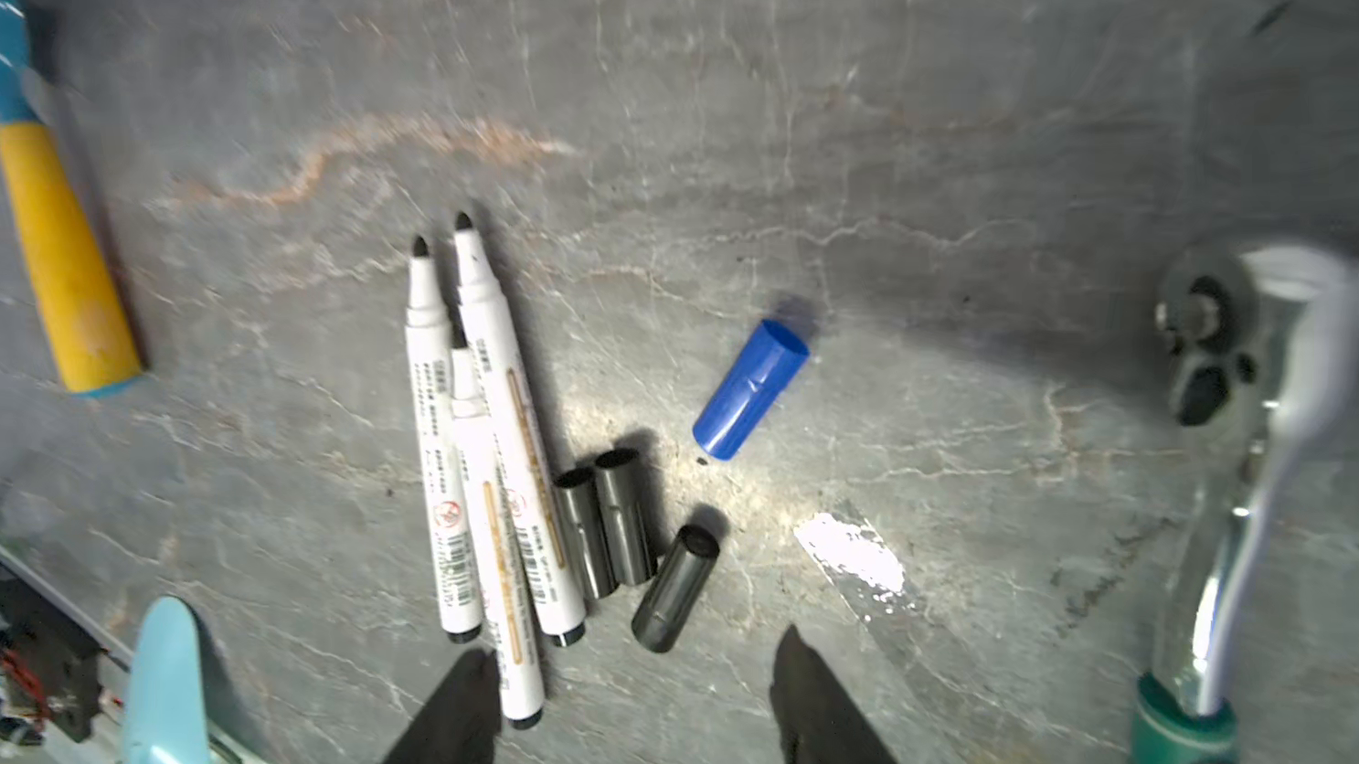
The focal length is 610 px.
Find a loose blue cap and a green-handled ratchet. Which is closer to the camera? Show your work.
Loose blue cap: pixel (751, 389), depth ≈ 14.8 cm
Green-handled ratchet: pixel (1231, 469), depth ≈ 11.2 cm
Compare the depths: 11.2 < 14.8
Closer: green-handled ratchet
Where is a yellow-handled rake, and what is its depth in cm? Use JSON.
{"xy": [54, 231], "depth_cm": 24.0}
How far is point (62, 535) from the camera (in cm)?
32.8
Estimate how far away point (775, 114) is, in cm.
14.5
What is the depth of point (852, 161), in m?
0.14
